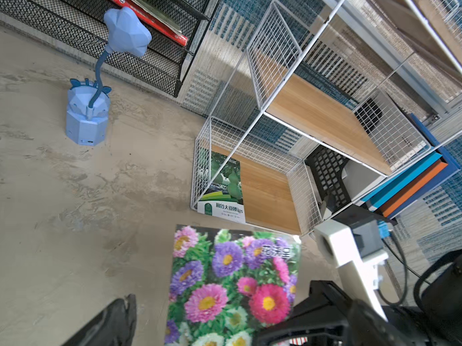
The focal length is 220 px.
Which side of the blue flower-shaped lamp at 88,117 is its near side to the gripper, right or left, as the camera sees it?
A: right B: left
Answer: A
Suppose a fan blew on the blue flower-shaped lamp at 88,117 from the side that faces away from the centre of the picture. Which way would it get pushed, right or left?
A: right B: left
Answer: A
